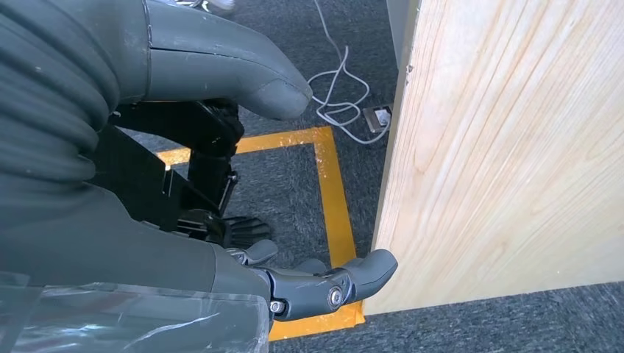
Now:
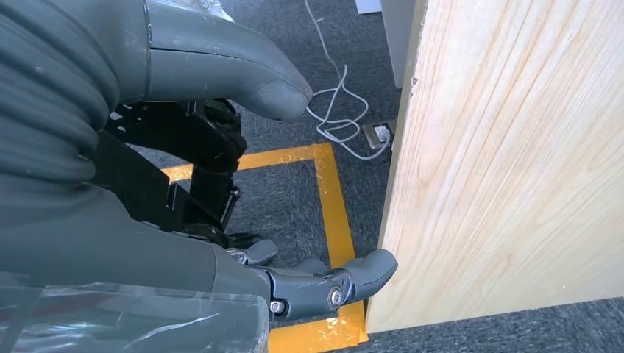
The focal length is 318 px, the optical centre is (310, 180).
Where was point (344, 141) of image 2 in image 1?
[344, 125]
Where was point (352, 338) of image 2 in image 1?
[349, 320]
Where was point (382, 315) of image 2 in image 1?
[378, 298]
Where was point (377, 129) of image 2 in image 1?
[377, 113]
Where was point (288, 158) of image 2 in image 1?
[288, 141]
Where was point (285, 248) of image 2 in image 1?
[284, 232]
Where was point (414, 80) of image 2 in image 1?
[410, 68]
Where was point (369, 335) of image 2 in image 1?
[365, 317]
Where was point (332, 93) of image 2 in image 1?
[333, 75]
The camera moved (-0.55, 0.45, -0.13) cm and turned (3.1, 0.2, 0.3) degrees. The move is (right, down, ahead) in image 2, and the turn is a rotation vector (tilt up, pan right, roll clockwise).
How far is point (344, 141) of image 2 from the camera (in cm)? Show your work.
In image 1: (344, 125)
Lens distortion: small
Without the rotation = (344, 125) rotated by (-3.1, -0.2, -0.3) degrees = (342, 142)
Disparity in x = 342 − 344 = -2 px, too small to triangulate
Depth ≈ 121.6 cm
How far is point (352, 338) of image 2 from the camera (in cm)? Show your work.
In image 1: (349, 320)
Lens distortion: small
Without the rotation = (349, 320) rotated by (-3.1, -0.2, -0.3) degrees = (350, 341)
Disparity in y = 341 − 338 = 3 px, too small to triangulate
Depth ≈ 76.2 cm
